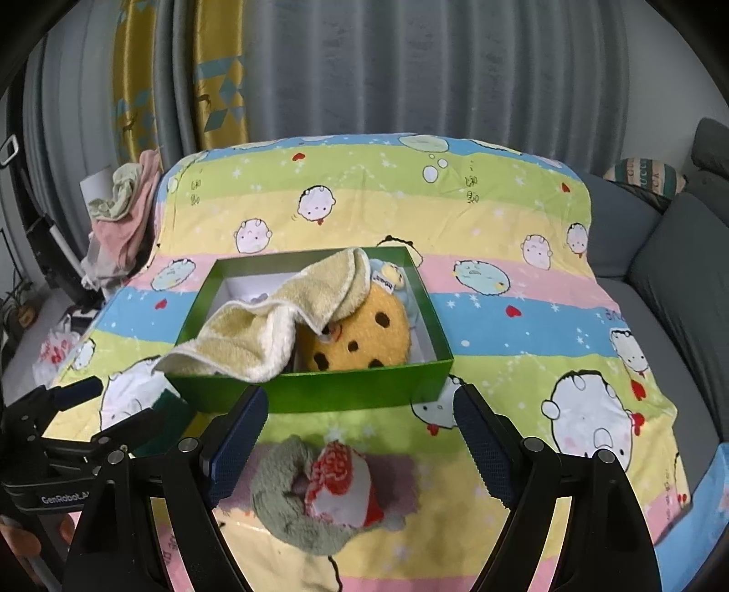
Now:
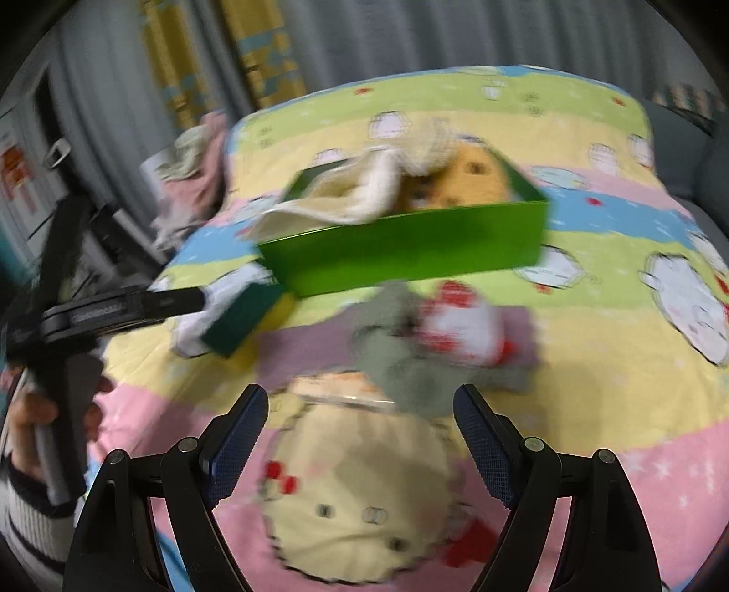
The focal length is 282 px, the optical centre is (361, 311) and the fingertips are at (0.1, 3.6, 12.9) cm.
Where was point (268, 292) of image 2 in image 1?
[180, 409]
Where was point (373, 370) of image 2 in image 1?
[271, 524]
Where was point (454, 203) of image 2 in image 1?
[356, 348]
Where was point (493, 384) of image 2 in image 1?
[372, 529]
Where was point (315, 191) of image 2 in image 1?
[222, 321]
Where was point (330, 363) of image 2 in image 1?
[236, 502]
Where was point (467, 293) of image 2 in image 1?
[345, 478]
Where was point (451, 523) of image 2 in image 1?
out of view
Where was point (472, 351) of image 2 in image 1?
[347, 521]
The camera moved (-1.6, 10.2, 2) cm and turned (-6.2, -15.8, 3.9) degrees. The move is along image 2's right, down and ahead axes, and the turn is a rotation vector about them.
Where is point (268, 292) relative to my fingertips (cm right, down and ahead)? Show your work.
Match in image 1: (180, 409)
Lens distortion: too large to triangulate
Depth by eye ≈ 26.6 cm
Right of the camera ≈ -9.2 cm
Down from the camera ≈ -1.9 cm
Offset = (right, down, depth) - fingertips = (-9.2, -1.9, 26.6) - (0.1, 3.6, 12.9) = (-9.3, -5.5, 13.7) cm
If I closed now, would that point be between the fingertips? no
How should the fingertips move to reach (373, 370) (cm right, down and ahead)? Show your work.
Match in image 1: (271, 524)
Lens distortion: too large to triangulate
Depth by eye ≈ 15.9 cm
Right of the camera = (x - centre x) * depth / focal length = (373 - 361) * 15.9 / 282 = 0.7 cm
Down from the camera = (y - centre y) * depth / focal length = (370 - 311) * 15.9 / 282 = 3.3 cm
Offset = (right, down, depth) - fingertips = (0.7, 3.3, 15.9) - (0.1, 3.6, 12.9) = (0.6, -0.3, 3.0) cm
If I closed now, would that point be between the fingertips? no
